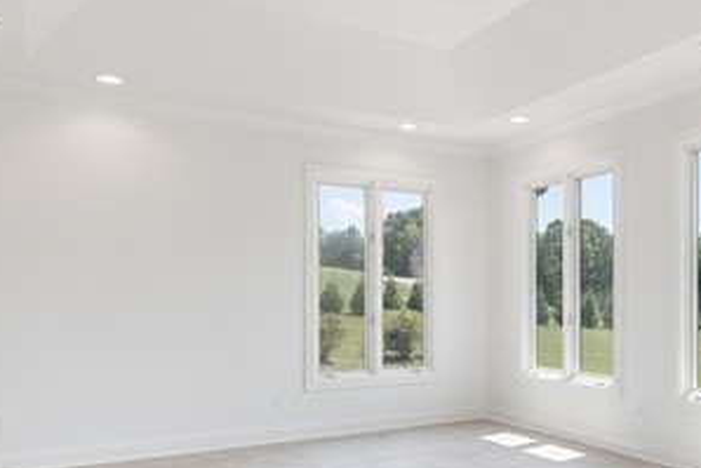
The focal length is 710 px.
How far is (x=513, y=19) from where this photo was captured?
477 cm

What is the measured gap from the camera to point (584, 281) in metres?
6.03

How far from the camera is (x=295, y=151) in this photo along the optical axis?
648 centimetres

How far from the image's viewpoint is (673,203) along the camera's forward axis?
16.2 ft

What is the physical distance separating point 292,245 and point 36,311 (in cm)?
197

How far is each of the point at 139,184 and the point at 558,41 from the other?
11.0 ft

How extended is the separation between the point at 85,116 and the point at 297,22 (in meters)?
1.89

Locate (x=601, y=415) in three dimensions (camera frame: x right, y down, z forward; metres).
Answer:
(2.06, 1.49, 5.50)

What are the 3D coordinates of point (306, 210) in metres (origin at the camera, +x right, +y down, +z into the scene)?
(-0.33, -0.19, 6.44)

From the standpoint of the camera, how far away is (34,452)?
5431mm

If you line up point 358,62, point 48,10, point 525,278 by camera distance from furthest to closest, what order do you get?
point 525,278
point 358,62
point 48,10

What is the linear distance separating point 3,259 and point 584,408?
4551 millimetres

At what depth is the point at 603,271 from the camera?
5.80 metres

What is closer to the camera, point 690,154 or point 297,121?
point 690,154

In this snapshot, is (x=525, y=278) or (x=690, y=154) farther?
(x=525, y=278)

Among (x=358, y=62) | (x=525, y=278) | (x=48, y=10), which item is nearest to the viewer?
(x=48, y=10)

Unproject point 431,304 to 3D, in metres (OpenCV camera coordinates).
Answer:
(0.82, 0.70, 6.91)

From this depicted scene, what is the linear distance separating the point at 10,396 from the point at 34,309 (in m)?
0.63

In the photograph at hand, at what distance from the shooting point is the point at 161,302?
5.90 m

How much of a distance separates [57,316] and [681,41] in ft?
15.3

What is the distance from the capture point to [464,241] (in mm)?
7099

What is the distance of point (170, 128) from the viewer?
6.10 meters

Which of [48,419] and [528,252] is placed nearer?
[48,419]
